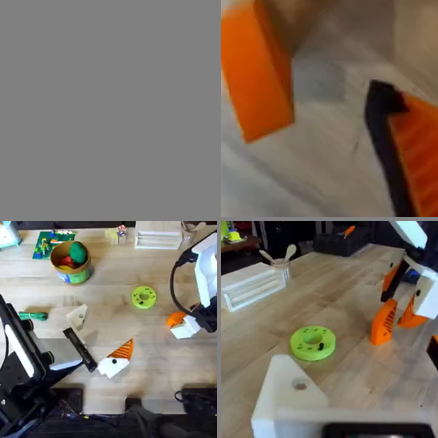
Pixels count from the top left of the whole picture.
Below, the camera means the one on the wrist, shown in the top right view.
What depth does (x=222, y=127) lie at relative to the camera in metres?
0.267

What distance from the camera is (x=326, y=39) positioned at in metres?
0.261

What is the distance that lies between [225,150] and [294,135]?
3.9 cm

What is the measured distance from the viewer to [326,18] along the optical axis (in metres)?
0.257

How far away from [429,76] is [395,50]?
0.075 ft

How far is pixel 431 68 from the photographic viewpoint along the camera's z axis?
271 mm

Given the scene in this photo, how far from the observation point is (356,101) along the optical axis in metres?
0.272

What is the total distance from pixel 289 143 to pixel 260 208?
0.043 m

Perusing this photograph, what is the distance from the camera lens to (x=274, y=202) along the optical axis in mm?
282

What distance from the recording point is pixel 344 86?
26.8 cm

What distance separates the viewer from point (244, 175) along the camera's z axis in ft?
0.904

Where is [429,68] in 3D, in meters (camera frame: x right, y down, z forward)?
(0.051, -0.021, 0.271)

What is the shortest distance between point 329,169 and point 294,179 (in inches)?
0.81

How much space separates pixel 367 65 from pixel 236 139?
0.081 metres

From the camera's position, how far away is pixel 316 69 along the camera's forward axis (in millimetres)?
264

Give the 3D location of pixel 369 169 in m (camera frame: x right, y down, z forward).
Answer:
(0.022, 0.034, 0.283)

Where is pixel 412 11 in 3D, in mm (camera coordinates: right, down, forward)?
(42, -50, 262)
